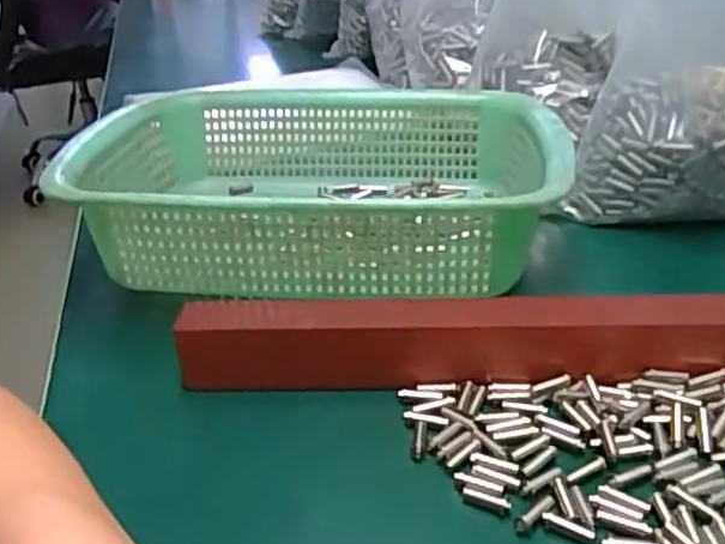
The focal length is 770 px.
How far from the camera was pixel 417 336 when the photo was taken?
0.376 meters

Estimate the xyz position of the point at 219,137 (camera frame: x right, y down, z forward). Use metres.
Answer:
(-0.110, -0.104, 0.595)

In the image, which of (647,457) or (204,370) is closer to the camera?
(647,457)

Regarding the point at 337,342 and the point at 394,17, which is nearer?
the point at 337,342

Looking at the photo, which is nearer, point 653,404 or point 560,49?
point 653,404

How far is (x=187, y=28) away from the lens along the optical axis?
168.6 centimetres

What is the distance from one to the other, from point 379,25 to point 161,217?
499mm

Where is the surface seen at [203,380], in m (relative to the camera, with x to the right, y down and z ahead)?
(-0.081, 0.055, 0.394)

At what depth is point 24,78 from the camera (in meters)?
2.325

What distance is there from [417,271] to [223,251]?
0.107 metres

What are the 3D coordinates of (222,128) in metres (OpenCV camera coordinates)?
(-0.107, -0.109, 0.591)

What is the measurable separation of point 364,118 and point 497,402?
0.288 meters

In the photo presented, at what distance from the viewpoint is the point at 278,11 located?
3.563ft

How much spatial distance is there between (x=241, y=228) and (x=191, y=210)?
0.028 meters

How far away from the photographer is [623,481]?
32.1cm

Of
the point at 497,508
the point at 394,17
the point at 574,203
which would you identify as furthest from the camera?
the point at 394,17

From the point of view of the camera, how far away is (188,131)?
23.19 inches

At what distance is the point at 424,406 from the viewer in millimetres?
372

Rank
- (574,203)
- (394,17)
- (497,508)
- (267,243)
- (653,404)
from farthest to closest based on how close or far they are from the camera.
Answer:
(394,17) > (574,203) > (267,243) > (653,404) > (497,508)

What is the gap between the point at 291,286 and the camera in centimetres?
43.4

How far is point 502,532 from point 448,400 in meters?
0.079

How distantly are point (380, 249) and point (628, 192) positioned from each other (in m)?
0.203

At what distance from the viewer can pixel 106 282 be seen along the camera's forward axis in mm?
450
